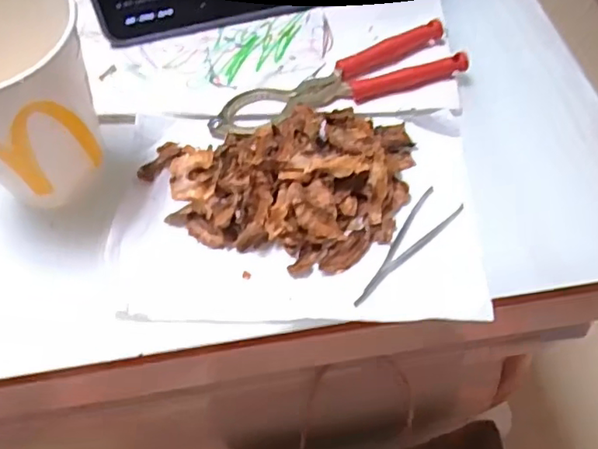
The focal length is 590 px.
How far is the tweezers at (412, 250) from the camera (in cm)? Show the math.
Edges: (362, 303), (462, 204)
True span across the line of sight ≈ 7.1 cm
Span in the image = sqrt((462 - 362)^2 + (303 - 204)^2) = 141 px
Depth = focal length * true span / span in the image = 590 * 7.1 / 141 = 29.7 cm
